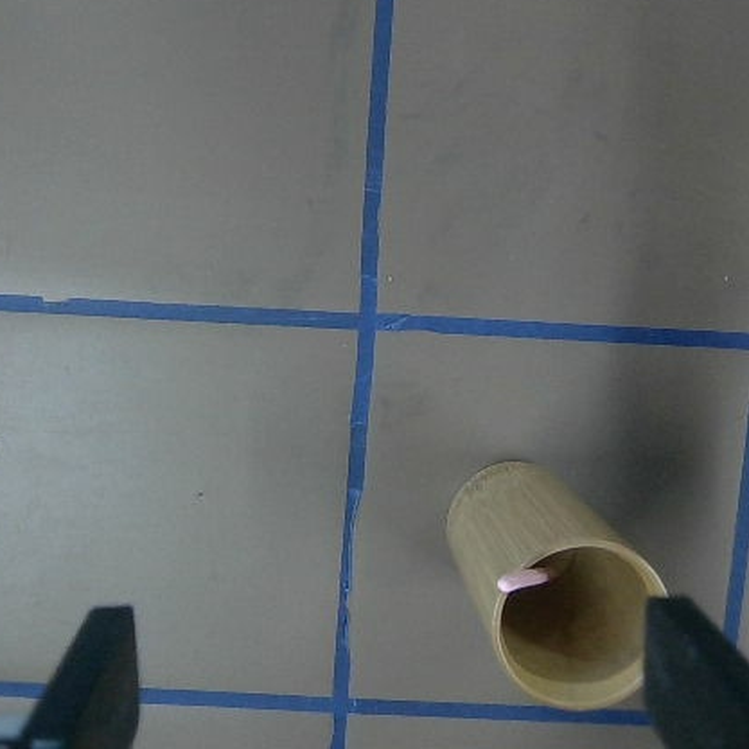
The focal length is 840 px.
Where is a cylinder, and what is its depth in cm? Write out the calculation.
Pixel: (564, 633)
Opposite edges: (492, 645), (609, 528)
Apparent span = sqrt((609 - 492)^2 + (645 - 528)^2) = 165 px
Actual span ≈ 8.0 cm
Depth = focal length * actual span / apparent span = 840 * 8.0 / 165 = 40.7 cm
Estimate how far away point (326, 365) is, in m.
0.50
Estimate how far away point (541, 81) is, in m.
0.48
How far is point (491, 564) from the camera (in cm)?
40.8
